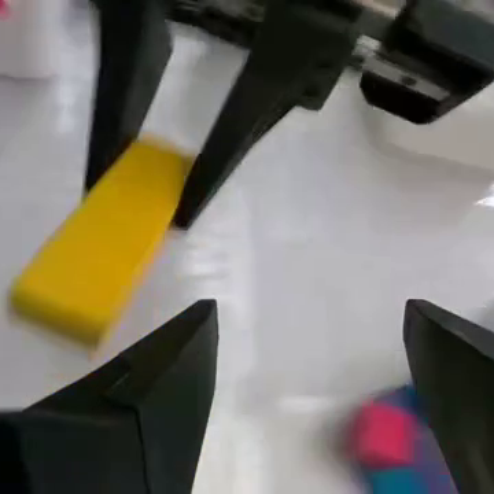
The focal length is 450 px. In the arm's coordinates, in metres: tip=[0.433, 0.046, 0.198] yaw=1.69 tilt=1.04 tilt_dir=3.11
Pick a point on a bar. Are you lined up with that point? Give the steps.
Bar: at (106, 257)
Spot straight below the gripper: (192, 479)
Error right in the image ≈ -0.050 m
Error up in the image ≈ 0.019 m
Image right, in the arm's axes = (cos(yaw), sin(yaw)) = (cos(1.69), sin(1.69)) = (-0.119, 0.993)
Image up, in the arm's axes = (-sin(yaw), cos(yaw)) = (-0.993, -0.119)
Move = error right × image right + error up × image up = -0.050 × (-0.119, 0.993) + 0.019 × (-0.993, -0.119) = (-0.013, -0.052) m
New position = tip + move = (0.433, 0.046) + (-0.013, -0.052) = (0.420, -0.006) m
Distance to move = √((-0.013)² + (-0.052)²) = 0.054 m
Lined up (within 0.02 m)? 0.054 ≥ 0.02, so no
